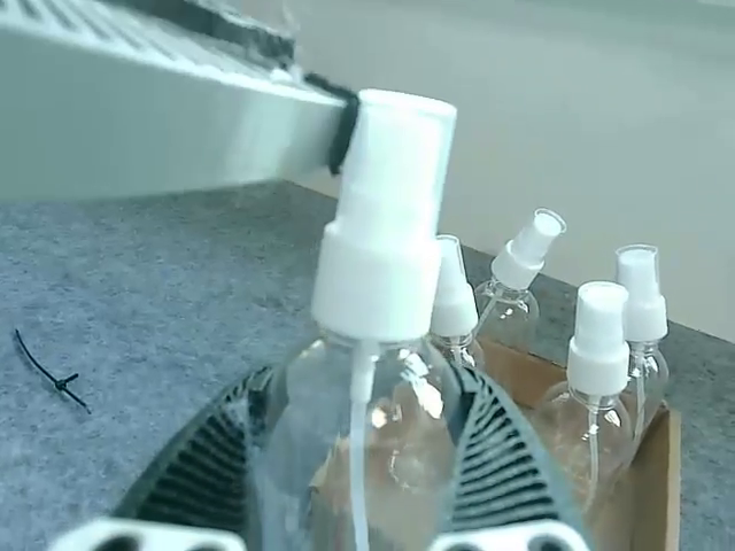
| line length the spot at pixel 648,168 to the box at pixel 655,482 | 252 mm |
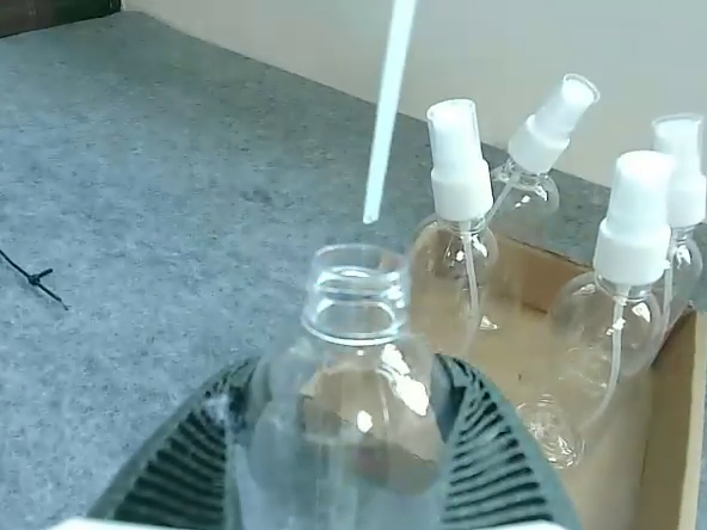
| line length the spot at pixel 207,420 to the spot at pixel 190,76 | 519 mm |
